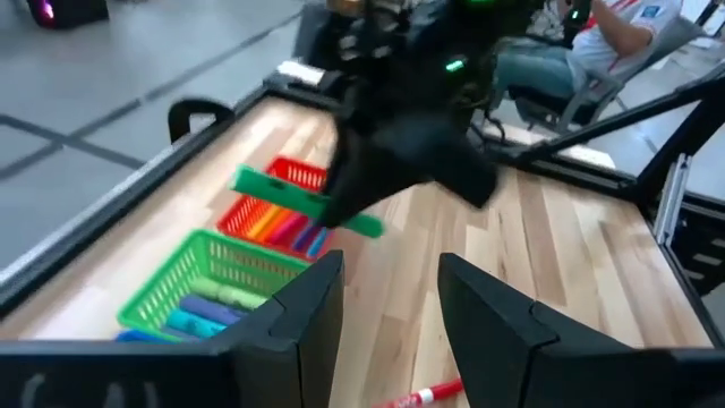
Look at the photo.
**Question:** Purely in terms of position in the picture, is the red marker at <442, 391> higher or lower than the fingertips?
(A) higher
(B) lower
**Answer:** (B)

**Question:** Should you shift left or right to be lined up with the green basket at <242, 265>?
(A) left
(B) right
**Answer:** (A)

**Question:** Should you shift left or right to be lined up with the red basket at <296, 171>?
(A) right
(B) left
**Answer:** (B)

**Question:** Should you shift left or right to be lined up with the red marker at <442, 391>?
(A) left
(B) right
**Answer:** (B)

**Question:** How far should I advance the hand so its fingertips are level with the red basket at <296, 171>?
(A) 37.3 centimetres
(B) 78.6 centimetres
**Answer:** (A)

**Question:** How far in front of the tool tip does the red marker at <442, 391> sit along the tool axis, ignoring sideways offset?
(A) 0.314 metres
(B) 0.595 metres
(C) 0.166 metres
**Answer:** (C)

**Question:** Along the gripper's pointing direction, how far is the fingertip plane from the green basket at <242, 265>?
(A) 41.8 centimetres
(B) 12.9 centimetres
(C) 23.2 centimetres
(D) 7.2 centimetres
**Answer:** (C)

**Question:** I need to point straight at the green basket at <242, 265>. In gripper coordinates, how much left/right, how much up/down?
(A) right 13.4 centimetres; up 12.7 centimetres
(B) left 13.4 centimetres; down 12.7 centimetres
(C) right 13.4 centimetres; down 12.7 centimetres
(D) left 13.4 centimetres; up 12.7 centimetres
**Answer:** (B)

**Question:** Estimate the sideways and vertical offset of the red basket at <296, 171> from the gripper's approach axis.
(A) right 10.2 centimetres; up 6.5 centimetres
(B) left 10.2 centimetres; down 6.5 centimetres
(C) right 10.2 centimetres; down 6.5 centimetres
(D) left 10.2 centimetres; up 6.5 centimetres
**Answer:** (B)

